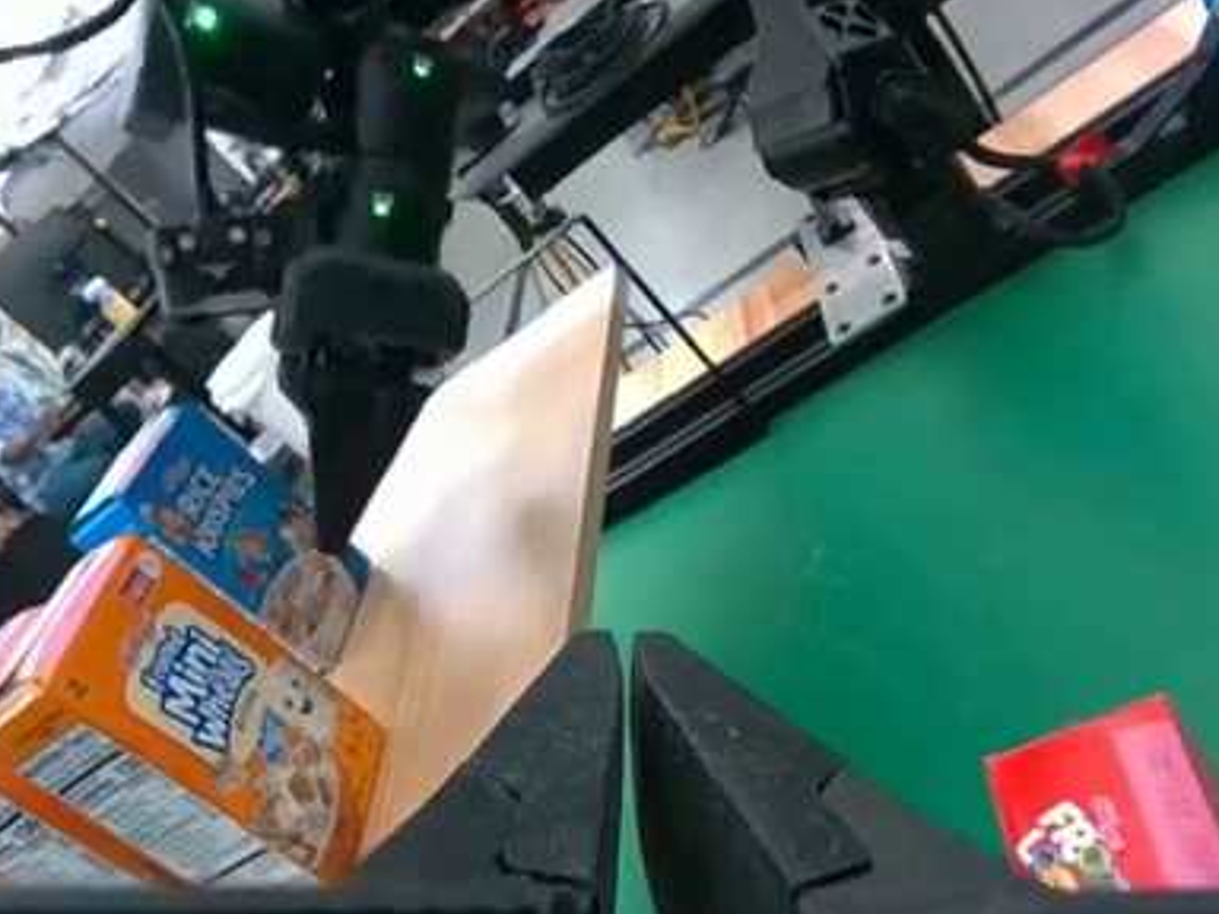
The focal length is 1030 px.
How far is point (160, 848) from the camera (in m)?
0.325
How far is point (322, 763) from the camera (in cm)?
35.6
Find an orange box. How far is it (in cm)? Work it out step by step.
Location: (163, 718)
Edge pixels: (35, 632), (359, 825)
Apparent size = sqrt((359 - 35)^2 + (825 - 632)^2) = 377 px
Real size: about 12.4 cm
Depth = focal length * real size / apparent size = 1030 * 12.4 / 377 = 33.9 cm
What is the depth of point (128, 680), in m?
0.310
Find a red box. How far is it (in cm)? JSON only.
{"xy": [1125, 820], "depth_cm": 20.6}
